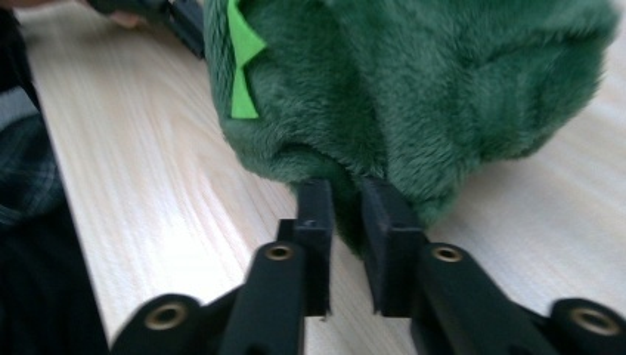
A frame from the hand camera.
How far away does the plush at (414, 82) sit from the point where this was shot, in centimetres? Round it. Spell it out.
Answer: Nine centimetres
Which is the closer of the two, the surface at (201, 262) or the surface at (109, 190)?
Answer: The surface at (201, 262)
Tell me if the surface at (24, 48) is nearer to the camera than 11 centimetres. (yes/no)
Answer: No
